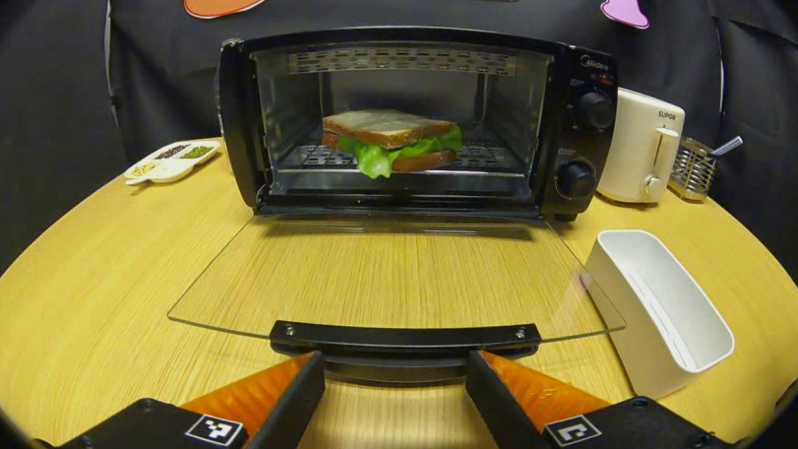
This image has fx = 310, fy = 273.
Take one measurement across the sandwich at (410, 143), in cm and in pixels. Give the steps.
Actual span: about 14.3 cm
Edge pixels: (323, 143), (461, 143)
Apparent span = 461 - 323 = 138 px
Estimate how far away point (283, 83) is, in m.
0.273
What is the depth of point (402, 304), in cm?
21.4
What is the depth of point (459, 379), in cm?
15.9
